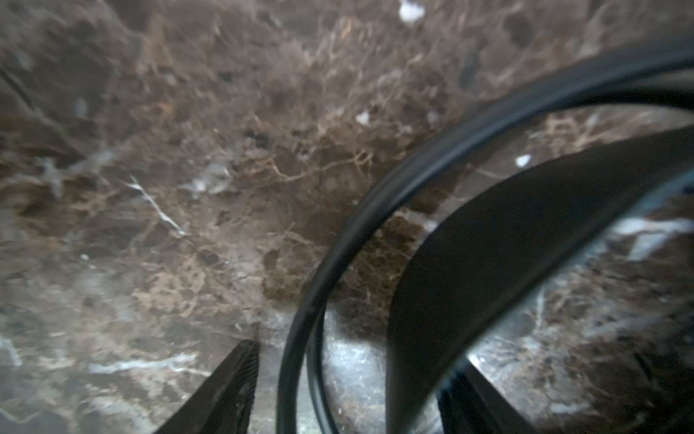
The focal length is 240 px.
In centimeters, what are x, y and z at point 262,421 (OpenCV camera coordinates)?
(-3.6, 8.4, 10.7)

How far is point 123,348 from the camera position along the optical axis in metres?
0.101

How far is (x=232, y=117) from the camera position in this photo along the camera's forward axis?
81 millimetres

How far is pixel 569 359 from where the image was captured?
97 mm

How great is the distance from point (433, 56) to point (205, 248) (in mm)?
100

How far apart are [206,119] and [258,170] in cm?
2.3

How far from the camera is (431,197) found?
0.085m

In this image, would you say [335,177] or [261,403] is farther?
[261,403]

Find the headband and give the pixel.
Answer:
(488, 244)

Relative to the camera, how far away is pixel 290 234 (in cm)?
8.9

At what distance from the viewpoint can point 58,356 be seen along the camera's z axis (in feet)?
0.337

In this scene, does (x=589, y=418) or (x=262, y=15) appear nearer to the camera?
(x=262, y=15)

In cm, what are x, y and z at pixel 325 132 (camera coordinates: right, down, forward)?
(-0.6, -2.6, 8.1)

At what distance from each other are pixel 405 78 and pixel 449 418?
103mm

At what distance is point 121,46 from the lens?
0.077 meters

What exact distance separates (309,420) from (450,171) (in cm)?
11.3

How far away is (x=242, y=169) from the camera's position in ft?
0.277

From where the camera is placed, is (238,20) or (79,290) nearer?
(238,20)
